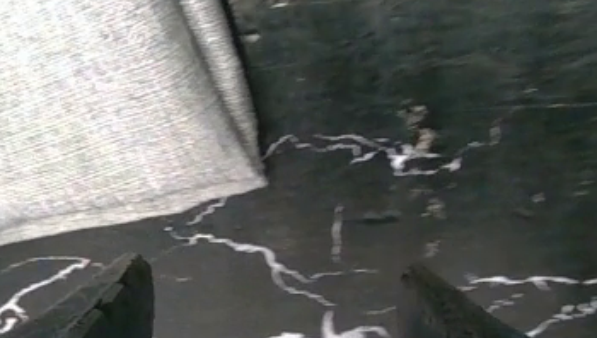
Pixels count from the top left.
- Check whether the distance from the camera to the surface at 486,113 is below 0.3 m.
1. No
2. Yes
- 2. Yes
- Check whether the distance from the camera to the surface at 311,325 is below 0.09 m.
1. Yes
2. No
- 2. No
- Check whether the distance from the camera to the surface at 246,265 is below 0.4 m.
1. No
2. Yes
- 2. Yes
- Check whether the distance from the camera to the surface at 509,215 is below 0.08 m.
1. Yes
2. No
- 2. No
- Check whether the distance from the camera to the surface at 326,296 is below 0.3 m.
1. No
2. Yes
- 2. Yes
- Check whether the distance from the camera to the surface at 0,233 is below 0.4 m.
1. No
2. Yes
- 2. Yes
